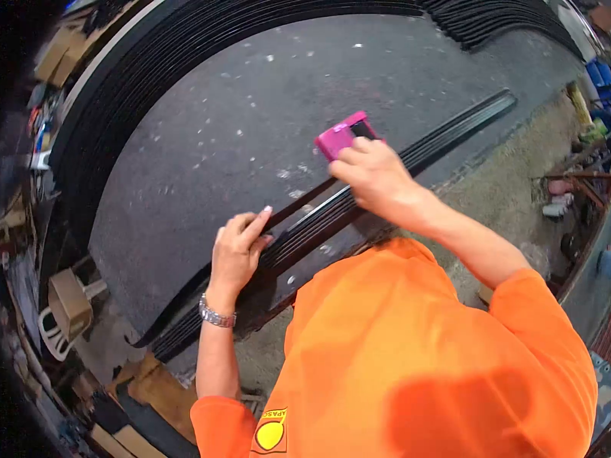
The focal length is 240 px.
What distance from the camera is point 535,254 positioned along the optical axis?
1187 mm

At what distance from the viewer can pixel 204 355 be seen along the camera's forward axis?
32.3cm

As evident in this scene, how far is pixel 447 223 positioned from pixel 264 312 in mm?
399

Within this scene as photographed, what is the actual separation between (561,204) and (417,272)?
6.670ft

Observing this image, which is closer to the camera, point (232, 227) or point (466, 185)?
point (232, 227)

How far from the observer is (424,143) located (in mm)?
432

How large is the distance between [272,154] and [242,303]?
1.021 ft

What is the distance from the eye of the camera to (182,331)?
1.580 feet

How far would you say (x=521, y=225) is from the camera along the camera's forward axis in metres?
1.23

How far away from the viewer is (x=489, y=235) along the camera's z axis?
255 mm

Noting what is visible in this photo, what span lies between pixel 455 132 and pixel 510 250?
31.1 cm

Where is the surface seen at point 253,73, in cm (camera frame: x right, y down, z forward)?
(-13.6, -35.4, 44.7)

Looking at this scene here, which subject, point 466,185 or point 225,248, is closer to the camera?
point 225,248

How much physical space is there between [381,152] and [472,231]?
167mm

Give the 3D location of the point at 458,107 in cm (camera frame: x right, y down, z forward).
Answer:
(34.7, -30.0, 41.6)

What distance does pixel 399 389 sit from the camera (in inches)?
5.97

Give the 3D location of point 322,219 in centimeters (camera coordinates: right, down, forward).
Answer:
(3.3, -1.7, 44.7)

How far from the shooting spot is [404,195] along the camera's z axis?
287 millimetres

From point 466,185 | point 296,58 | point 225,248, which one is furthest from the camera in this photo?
point 466,185

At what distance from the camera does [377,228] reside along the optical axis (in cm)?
48.9

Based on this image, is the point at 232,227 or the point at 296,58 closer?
the point at 232,227

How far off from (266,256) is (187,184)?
0.24 m

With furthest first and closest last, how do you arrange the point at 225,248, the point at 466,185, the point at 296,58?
the point at 466,185
the point at 296,58
the point at 225,248
